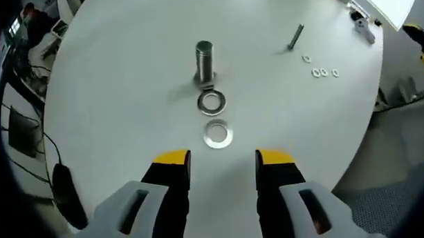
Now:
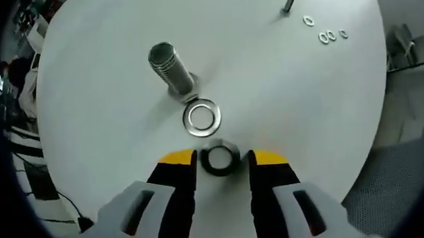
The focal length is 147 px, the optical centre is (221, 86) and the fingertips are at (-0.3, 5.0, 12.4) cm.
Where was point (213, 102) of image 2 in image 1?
[223, 94]
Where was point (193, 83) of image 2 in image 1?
[212, 77]
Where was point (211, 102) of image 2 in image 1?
[222, 95]
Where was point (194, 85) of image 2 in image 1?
[212, 78]
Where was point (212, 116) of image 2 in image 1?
[220, 104]
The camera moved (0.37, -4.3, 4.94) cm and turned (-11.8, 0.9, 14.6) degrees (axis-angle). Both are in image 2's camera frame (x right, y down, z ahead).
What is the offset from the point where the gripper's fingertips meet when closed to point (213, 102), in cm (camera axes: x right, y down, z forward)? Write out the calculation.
Same point in image 1: (223, 94)
Lens distortion: small
Without the rotation = (223, 94) rotated by (11.8, -0.9, -14.6) degrees = (219, 63)
Parallax in y = 63 - 102 = -39 px
Pixels from centre = 63 - 86 = -23 px
Depth = (focal length * move down - pixels from centre * move ahead) / parallax = (147 * (-4.3) - (-23) * 4.94) / (-39) = (-632.1 - (-113.62)) / (-39) = -518.48 / (-39) = 13.3 cm
Right of the camera = (x - centre x) * depth / focal length = (213 - 221) * 13.3 / 147 = -0.7 cm
Down from the camera = (y - centre y) * depth / focal length = (102 - 86) * 13.3 / 147 = 1.4 cm
Offset = (right, down, depth) - fingertips = (-0.7, 1.4, 13.3) - (-0.3, 5.0, 12.4) = (-0.4, -3.6, 0.9) cm
Between the fingers? no
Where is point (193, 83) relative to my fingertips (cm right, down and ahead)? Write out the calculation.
Same point in image 1: (212, 77)
Lens distortion: small
Without the rotation = (212, 77) rotated by (11.8, -0.9, -14.6) degrees = (203, 49)
Parallax in y = 49 - 83 = -34 px
Pixels from centre = 49 - 86 = -37 px
Depth = (focal length * move down - pixels from centre * move ahead) / parallax = (147 * (-4.3) - (-37) * 4.94) / (-34) = (-632.1 - (-182.78)) / (-34) = -449.32 / (-34) = 13.2 cm
Right of the camera = (x - centre x) * depth / focal length = (193 - 221) * 13.2 / 147 = -2.5 cm
Down from the camera = (y - centre y) * depth / focal length = (83 - 86) * 13.2 / 147 = -0.3 cm
Offset = (right, down, depth) - fingertips = (-2.5, -0.3, 13.2) - (-0.3, 5.0, 12.4) = (-2.2, -5.3, 0.8) cm
Between the fingers? no
